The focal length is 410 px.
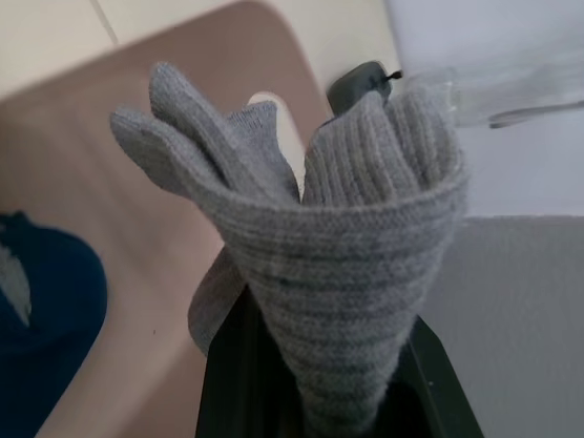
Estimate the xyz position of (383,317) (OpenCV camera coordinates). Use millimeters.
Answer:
(12, 13, 55)

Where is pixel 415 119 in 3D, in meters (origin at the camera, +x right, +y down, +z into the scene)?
(0.019, -0.015, 0.063)

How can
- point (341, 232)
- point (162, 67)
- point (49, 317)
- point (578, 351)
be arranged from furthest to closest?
point (578, 351)
point (49, 317)
point (162, 67)
point (341, 232)

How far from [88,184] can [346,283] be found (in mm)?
198

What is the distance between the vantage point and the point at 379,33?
57.1cm

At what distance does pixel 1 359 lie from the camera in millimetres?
153

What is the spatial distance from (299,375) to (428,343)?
22 mm

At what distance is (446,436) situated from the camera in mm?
54

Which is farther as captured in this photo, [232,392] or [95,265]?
[95,265]

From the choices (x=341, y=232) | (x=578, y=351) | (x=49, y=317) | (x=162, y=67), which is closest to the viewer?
(x=341, y=232)

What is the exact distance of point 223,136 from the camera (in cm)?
6.5

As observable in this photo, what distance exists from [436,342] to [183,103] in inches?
2.28

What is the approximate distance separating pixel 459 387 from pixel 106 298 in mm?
181

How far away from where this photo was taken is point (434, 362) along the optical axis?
63 mm

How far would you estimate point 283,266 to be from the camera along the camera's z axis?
5.3cm

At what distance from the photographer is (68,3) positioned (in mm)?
227

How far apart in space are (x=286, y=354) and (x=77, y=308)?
15.7 centimetres

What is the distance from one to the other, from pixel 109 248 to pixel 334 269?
0.644 feet

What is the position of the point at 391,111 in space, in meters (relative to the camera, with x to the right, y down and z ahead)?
(0.016, -0.017, 0.065)

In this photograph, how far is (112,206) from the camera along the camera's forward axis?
8.69 inches

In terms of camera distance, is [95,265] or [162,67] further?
[95,265]

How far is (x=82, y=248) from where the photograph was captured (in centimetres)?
19.5

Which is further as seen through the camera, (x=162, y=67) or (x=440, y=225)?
(x=162, y=67)
